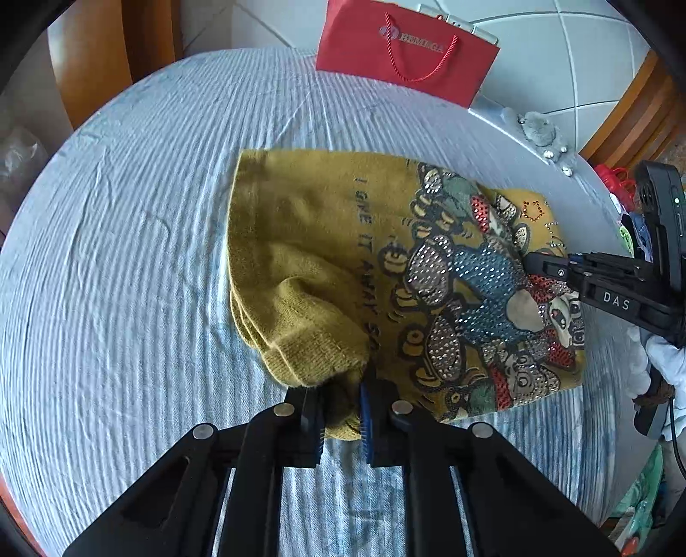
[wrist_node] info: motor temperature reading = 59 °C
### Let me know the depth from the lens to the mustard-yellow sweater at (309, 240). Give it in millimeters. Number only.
150

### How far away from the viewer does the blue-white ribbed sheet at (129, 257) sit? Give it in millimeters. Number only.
157

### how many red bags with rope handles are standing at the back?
just one

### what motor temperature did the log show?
59 °C

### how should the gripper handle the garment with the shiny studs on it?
pinch a plain part of the fabric and lift gently so the studs don't get scraped or snagged.

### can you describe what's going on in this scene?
a gripper is reaching over a round surface covered in pale blue ribbed fabric, with its jaws at the edge of a folded mustard garment decorated with cartoon bears. another black gripper device, held by a white-gloved hand, is at the right side of the garment. a red bag stands at the back near a pale tiled-looking wall.

